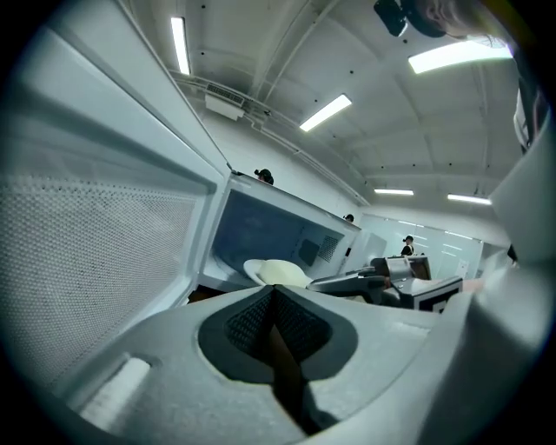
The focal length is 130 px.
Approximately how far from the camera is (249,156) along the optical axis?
10.502 ft

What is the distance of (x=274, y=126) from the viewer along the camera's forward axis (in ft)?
9.734

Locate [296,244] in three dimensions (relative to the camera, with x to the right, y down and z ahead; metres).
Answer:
(0.084, 0.097, 0.538)

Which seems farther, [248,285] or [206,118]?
[206,118]

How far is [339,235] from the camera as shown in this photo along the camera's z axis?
1.048 feet

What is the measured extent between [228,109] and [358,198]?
5.089 meters

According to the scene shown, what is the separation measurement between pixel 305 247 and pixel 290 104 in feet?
12.050

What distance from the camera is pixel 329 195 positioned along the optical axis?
4.280m

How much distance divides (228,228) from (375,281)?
0.477 m

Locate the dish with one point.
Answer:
(273, 271)

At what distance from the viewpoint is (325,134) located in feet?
10.748

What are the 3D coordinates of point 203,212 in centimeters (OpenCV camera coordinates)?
(-10.5, -1.3, 17.6)

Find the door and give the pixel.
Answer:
(95, 243)

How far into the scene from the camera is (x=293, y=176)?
369.3 cm

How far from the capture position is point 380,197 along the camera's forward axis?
443.7 cm

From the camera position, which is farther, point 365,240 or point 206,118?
point 206,118

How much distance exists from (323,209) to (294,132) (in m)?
3.728

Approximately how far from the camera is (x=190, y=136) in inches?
3.13

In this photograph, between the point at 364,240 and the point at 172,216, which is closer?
the point at 172,216
